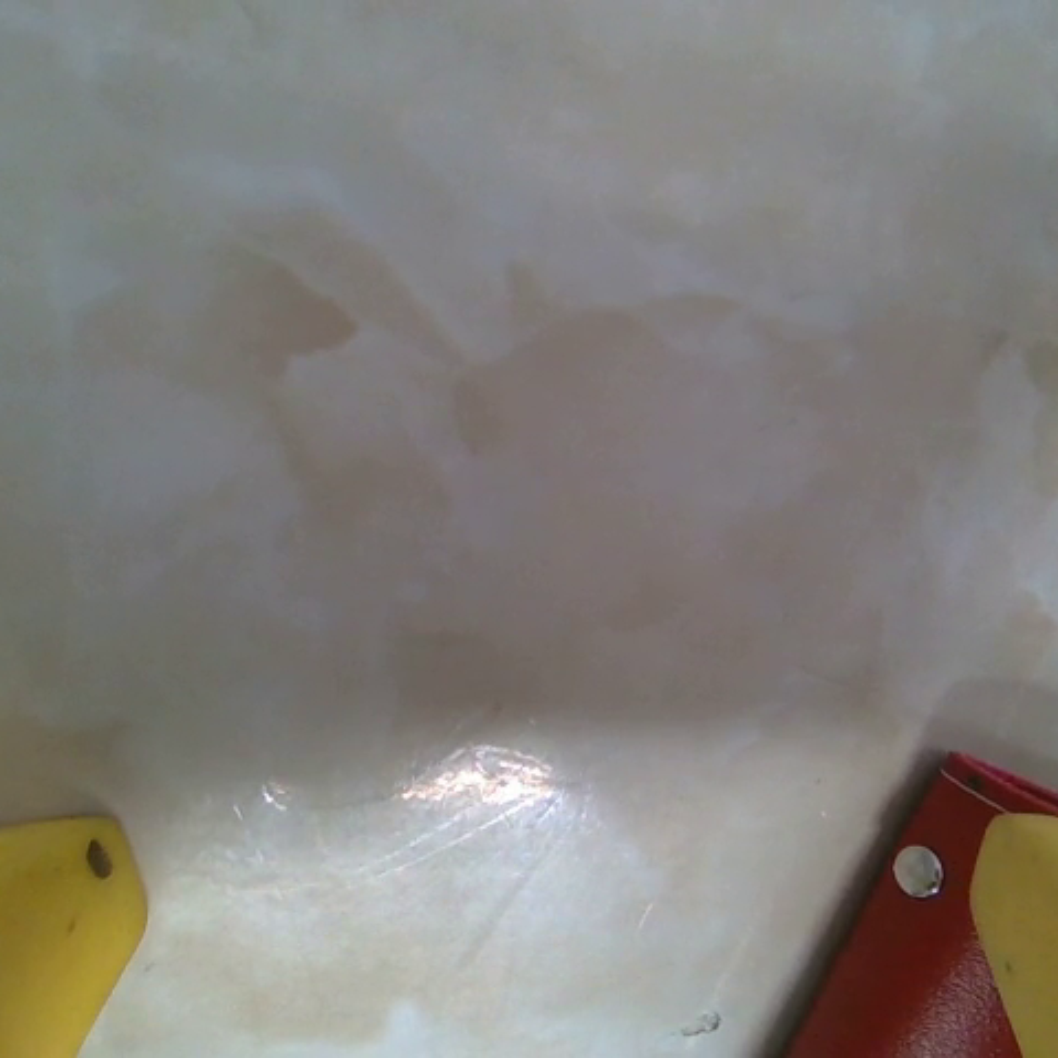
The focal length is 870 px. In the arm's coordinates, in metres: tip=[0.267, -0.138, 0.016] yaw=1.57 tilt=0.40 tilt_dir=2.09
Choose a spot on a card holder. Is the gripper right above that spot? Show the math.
Card holder: pixel (904, 937)
Spot straight below the gripper: (514, 800)
Offset right in the image ~ 0.054 m
Offset up in the image ~ -0.027 m
Image right, in the arm's axes = (cos(yaw), sin(yaw)) = (cos(1.57), sin(1.57)) = (0.001, 1.000)
Image up, in the arm's axes = (-sin(yaw), cos(yaw)) = (-1.000, 0.001)
Move = offset right * image right + offset up * image up = 0.054 * (0.001, 1.000) + (-0.027) * (-1.000, 0.001) = (0.027, 0.054) m
Goal = tip + move = (0.267, -0.138) + (0.027, 0.054) = (0.294, -0.084) m
Distance to move = sqrt(0.027**2 + 0.054**2) = 0.060 m
Lined up (within 0.02 m)? 0.060 >= 0.02, so no
